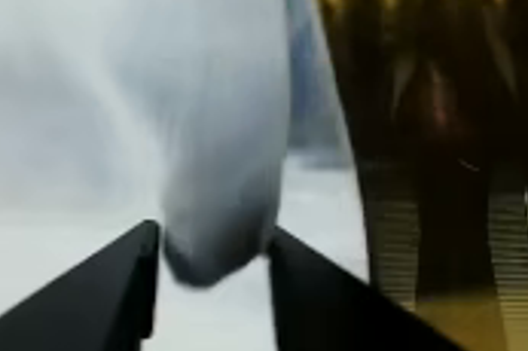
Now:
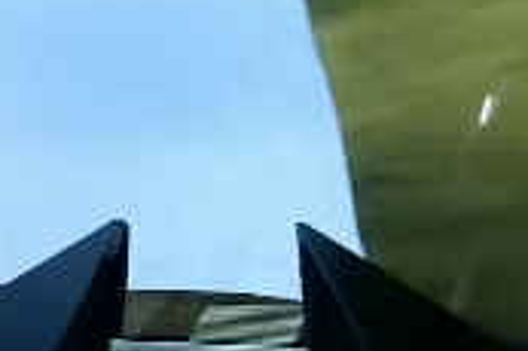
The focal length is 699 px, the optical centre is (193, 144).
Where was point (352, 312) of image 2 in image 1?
on the gripper
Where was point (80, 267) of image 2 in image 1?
on the gripper
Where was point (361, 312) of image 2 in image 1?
on the gripper
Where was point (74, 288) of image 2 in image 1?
on the gripper
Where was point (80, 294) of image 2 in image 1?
on the gripper
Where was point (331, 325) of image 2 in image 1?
on the gripper
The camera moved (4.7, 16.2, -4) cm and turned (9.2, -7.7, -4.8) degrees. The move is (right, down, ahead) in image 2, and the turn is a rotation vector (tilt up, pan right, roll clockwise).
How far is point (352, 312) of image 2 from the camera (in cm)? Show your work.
Same point in image 1: it moves with the camera, so can't triangulate
Depth by eye: about 11.8 cm
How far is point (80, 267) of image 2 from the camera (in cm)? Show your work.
Same point in image 1: it moves with the camera, so can't triangulate
Depth by eye: about 13.4 cm
